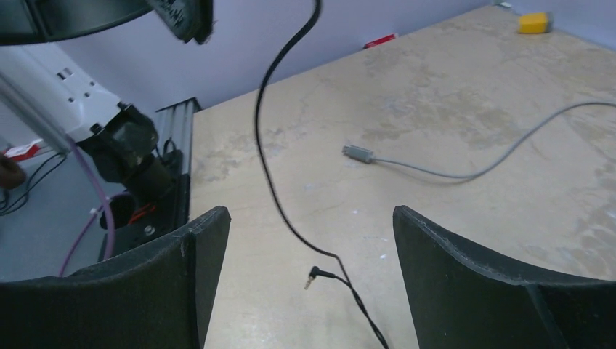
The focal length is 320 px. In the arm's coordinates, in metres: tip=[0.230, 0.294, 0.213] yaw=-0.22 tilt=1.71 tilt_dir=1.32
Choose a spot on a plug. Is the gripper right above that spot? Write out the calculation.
Plug: at (315, 272)
Spot straight below the gripper: below the picture
Gap right in the picture ≈ -0.046 m
Gap up in the picture ≈ 0.085 m
Picture right, in the arm's axes = (cos(yaw), sin(yaw)) = (cos(-0.22), sin(-0.22)) = (0.976, -0.218)
Picture up, in the arm's axes = (-sin(yaw), cos(yaw)) = (0.218, 0.976)
Move = gap right × picture right + gap up × picture up = -0.046 × (0.976, -0.218) + 0.085 × (0.218, 0.976) = (-0.026, 0.093) m
Goal = tip + move = (0.230, 0.294) + (-0.026, 0.093) = (0.204, 0.387) m
Length of the move = √((-0.026)² + 0.093²) = 0.097 m
Lined up (within 0.02 m)? 0.097 ≥ 0.02, so no
